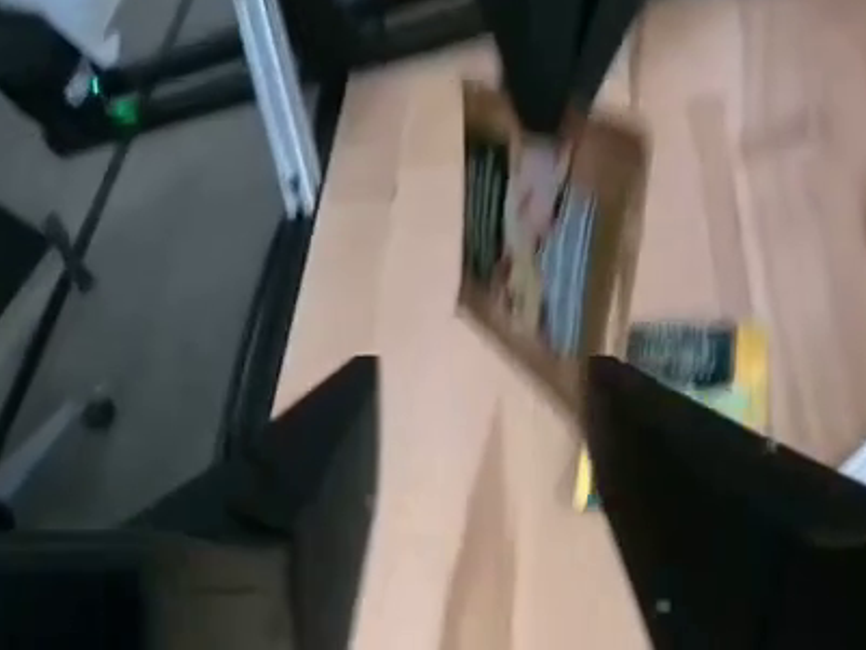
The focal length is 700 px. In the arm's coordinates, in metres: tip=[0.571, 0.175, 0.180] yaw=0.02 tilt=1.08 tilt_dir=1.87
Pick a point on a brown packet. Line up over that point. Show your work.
Brown packet: pixel (547, 286)
Going straight down, the gripper lands at: (697, 597)
Gap right in the picture: about 0.007 m (as if seen from straight overhead; perspective puts the point's pixel left of the landing spot)
Gap up in the picture: about 0.026 m
Picture right, in the arm's axes = (cos(yaw), sin(yaw)) = (cos(0.02), sin(0.02)) = (1.000, 0.020)
Picture up, in the arm's axes = (-sin(yaw), cos(yaw)) = (-0.020, 1.000)
Move = gap right * picture right + gap up * picture up = 0.007 * (1.000, 0.020) + 0.026 * (-0.020, 1.000) = (0.006, 0.026) m
New position = tip + move = (0.571, 0.175) + (0.006, 0.026) = (0.577, 0.201) m
Distance to move = sqrt(0.006^2 + 0.026^2) = 0.027 m
Lined up before the move (within 0.02 m)? 0.027 >= 0.02, so no
